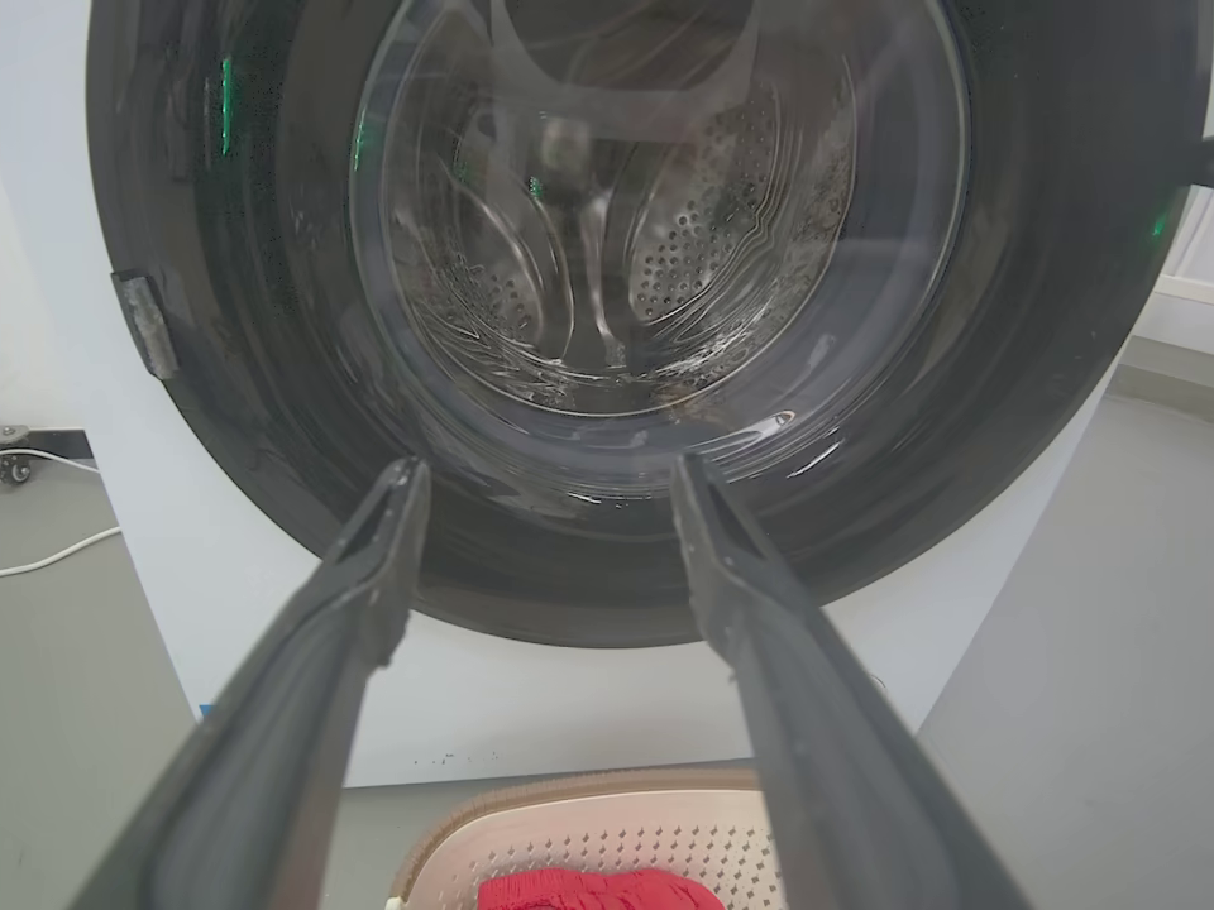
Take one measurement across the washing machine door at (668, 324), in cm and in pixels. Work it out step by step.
True size ≈ 49.2 cm
Edges: (127, 324), (1132, 324)
Apparent size = 1132 - 127 = 1005 px
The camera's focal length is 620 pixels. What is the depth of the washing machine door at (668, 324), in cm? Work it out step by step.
Depth = focal length × true size / apparent size = 620 × 49.2 / 1005 = 30.4 cm
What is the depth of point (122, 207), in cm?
25.2
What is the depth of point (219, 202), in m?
0.261
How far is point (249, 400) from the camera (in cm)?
29.9
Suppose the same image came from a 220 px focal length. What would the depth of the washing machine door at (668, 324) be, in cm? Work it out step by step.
Depth = focal length × true size / apparent size = 220 × 49.2 / 1005 = 10.8 cm
